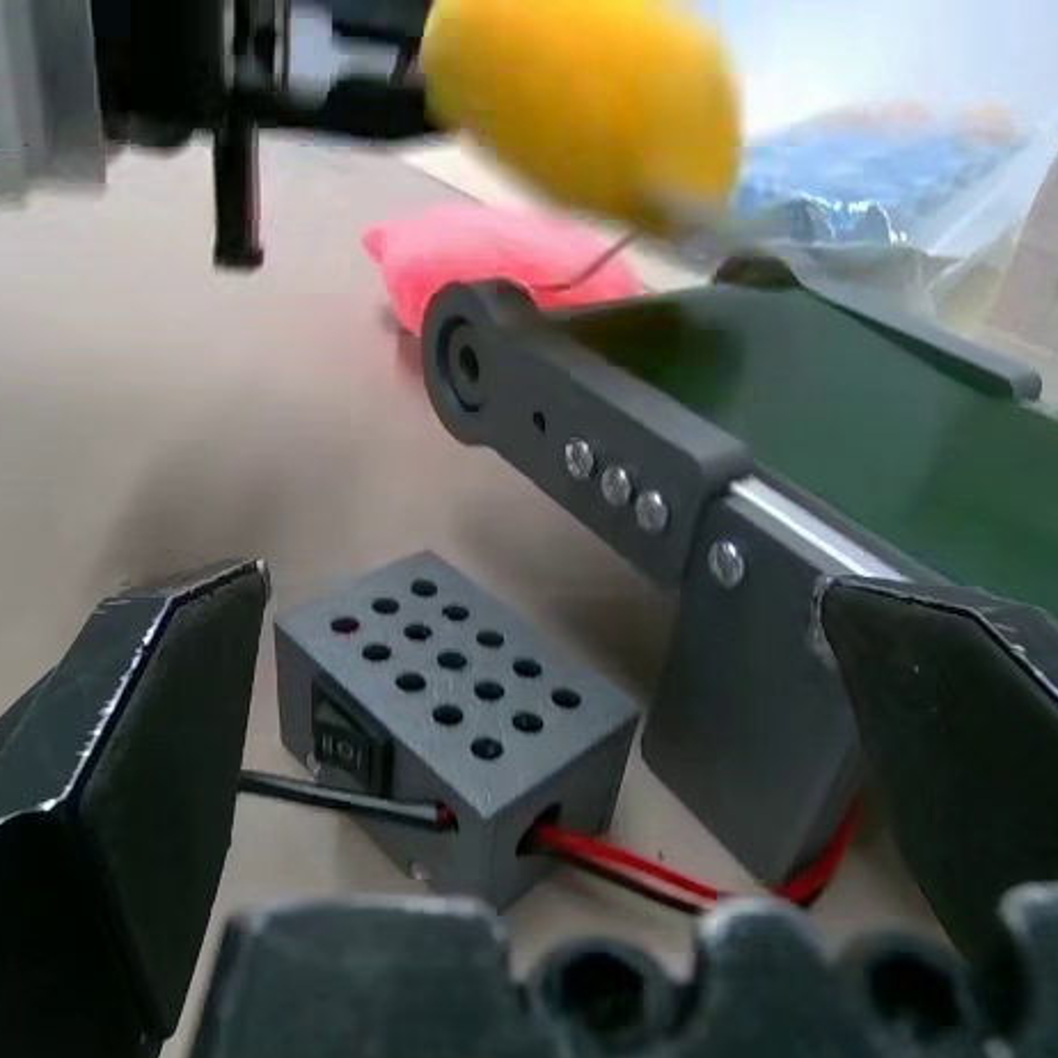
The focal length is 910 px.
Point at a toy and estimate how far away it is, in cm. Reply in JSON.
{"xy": [582, 104], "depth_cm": 18.6}
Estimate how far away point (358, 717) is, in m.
0.163
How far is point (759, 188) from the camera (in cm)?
46.1
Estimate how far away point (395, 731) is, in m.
0.158
